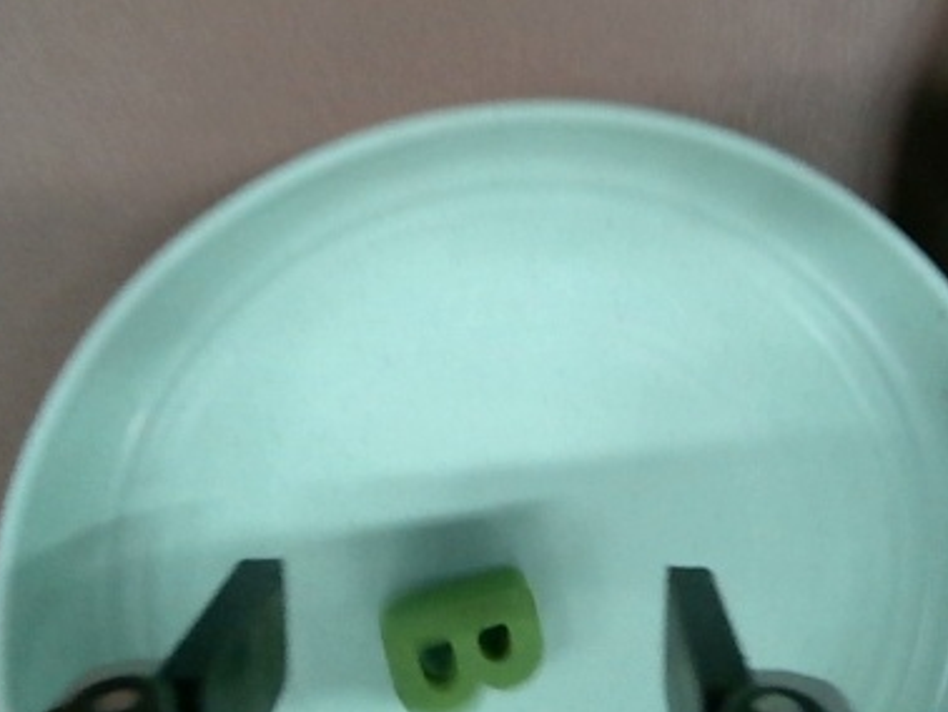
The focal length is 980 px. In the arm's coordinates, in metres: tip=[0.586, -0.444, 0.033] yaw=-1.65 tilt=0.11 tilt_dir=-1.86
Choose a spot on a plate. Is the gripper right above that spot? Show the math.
Plate: pixel (527, 309)
Going straight down, the gripper lands at: (468, 578)
Gap right in the picture: about 0.013 m
Gap up in the picture: about 0.052 m
Picture right, in the arm's axes = (cos(yaw), sin(yaw)) = (cos(-1.65), sin(-1.65)) = (-0.079, -0.997)
Picture up, in the arm's axes = (-sin(yaw), cos(yaw)) = (0.997, -0.079)
Move = gap right * picture right + gap up * picture up = 0.013 * (-0.079, -0.997) + 0.052 * (0.997, -0.079) = (0.051, -0.017) m
Goal = tip + move = (0.586, -0.444) + (0.051, -0.017) = (0.637, -0.461) m
Distance to move = sqrt(0.051^2 + (-0.017)^2) = 0.054 m
Lined up (within 0.02 m)? 0.054 >= 0.02, so no
